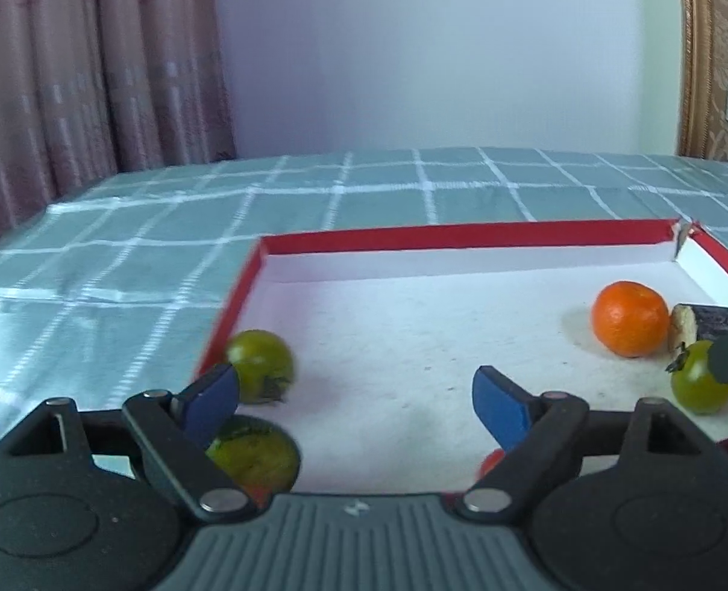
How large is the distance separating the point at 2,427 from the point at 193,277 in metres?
0.178

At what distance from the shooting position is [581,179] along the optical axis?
476 mm

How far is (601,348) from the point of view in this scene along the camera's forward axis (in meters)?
0.224

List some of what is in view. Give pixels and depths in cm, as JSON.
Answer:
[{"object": "red-rimmed tray", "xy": [464, 231], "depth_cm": 28.7}]

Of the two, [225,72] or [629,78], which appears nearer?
[629,78]

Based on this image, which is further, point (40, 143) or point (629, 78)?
point (629, 78)

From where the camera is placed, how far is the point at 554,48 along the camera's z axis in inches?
34.55

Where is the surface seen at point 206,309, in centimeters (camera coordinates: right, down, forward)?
(-10.2, 1.0, 28.0)

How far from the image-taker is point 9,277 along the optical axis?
33.3cm

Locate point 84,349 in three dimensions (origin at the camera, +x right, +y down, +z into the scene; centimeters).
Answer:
(-17.5, 3.7, 24.2)

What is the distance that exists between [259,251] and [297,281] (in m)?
0.033

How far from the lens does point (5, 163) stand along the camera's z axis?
638 mm

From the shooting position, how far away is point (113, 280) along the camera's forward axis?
0.318 meters

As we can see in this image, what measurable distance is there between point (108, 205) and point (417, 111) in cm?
82.8

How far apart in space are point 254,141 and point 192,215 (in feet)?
3.019

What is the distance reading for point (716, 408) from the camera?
16.0 cm

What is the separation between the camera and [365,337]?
24.6cm

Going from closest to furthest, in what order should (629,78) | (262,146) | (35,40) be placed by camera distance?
(35,40)
(629,78)
(262,146)
